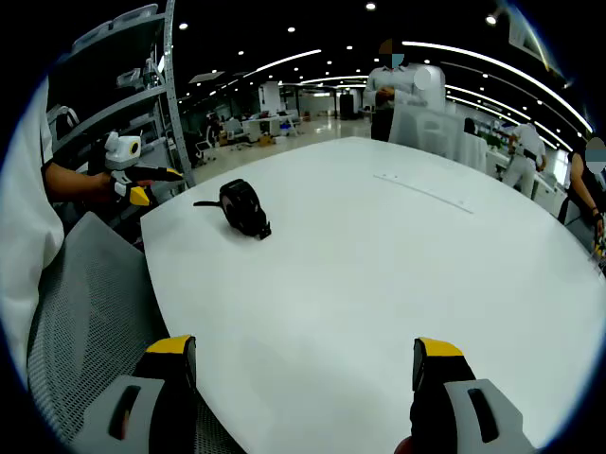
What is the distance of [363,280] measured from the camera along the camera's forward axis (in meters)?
0.235

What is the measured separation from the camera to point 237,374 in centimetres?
15.4

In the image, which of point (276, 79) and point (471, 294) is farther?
point (276, 79)

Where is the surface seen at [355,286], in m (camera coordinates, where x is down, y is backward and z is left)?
(0.056, -0.230, -0.059)

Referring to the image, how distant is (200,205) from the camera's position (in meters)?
0.470

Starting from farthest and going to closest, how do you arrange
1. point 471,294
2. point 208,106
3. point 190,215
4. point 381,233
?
point 208,106 > point 190,215 > point 381,233 > point 471,294

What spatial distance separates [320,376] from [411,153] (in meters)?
0.787

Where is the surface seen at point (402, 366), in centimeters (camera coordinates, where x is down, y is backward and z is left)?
(12.2, -14.7, -9.3)

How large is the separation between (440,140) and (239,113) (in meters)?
6.027

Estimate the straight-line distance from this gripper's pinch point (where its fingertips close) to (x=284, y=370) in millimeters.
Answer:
73

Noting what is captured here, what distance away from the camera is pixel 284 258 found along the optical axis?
27.6 cm

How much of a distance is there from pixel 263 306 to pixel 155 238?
0.350 meters

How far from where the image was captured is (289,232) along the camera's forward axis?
323mm

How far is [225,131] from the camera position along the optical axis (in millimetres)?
4529

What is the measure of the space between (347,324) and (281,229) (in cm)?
19.2

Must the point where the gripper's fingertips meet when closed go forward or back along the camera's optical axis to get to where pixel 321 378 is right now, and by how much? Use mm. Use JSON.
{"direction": "forward", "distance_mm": 24}

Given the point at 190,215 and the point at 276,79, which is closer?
the point at 190,215

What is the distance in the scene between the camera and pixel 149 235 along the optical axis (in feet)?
1.280

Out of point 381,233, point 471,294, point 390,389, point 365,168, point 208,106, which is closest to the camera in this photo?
point 390,389

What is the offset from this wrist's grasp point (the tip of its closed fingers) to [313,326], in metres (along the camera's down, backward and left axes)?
(0.029, -0.068, -0.004)

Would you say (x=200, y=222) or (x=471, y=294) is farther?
(x=200, y=222)

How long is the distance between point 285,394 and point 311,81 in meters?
6.836

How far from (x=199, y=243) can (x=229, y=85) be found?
21.440ft

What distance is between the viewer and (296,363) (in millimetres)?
164

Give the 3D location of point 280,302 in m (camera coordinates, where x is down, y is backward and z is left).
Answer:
(0.072, -0.220, 0.029)

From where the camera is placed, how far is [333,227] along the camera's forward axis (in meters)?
0.321

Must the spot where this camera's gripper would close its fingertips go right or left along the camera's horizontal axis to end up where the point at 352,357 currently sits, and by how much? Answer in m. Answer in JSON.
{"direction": "right", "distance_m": 0.040}
